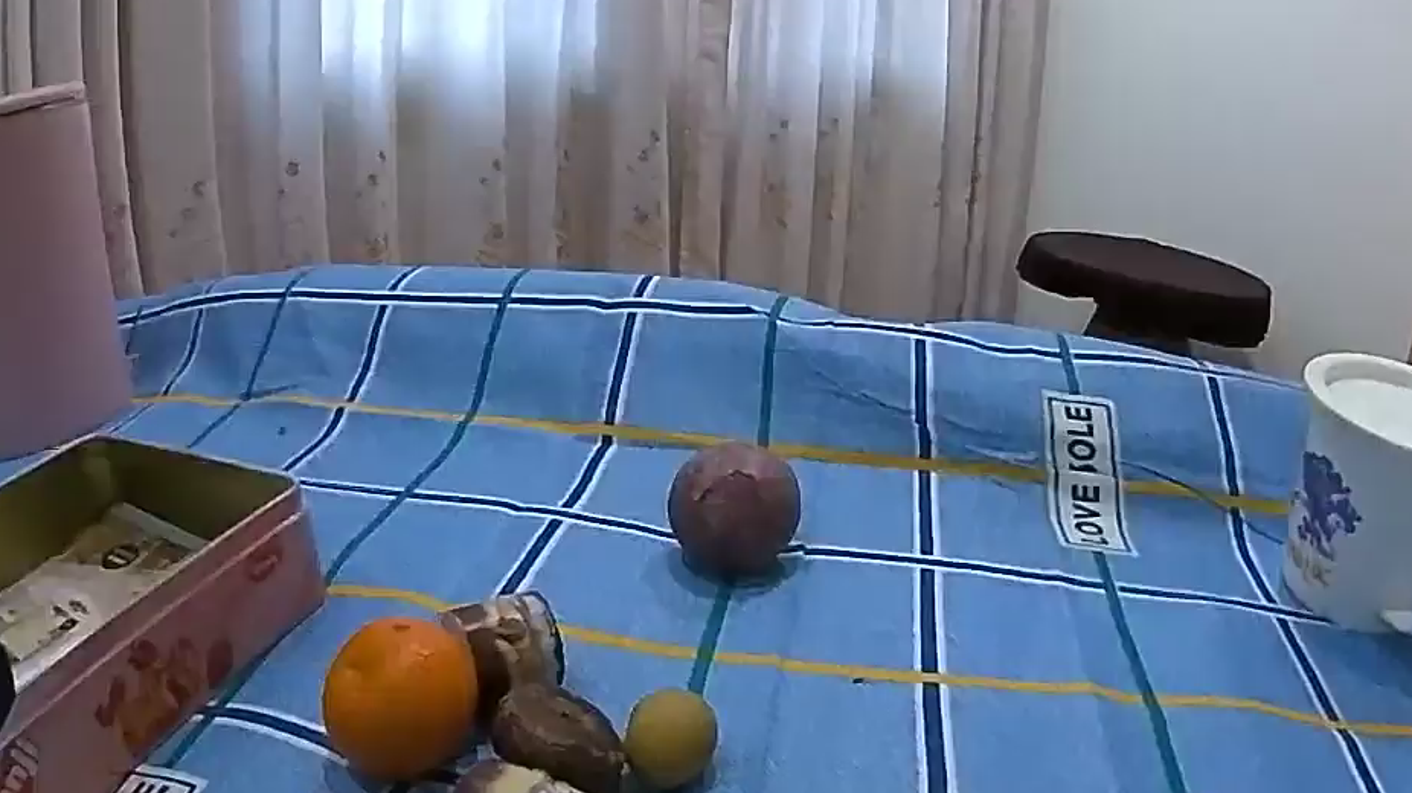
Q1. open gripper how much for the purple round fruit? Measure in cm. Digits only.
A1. 4.9

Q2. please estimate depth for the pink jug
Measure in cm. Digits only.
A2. 38.7

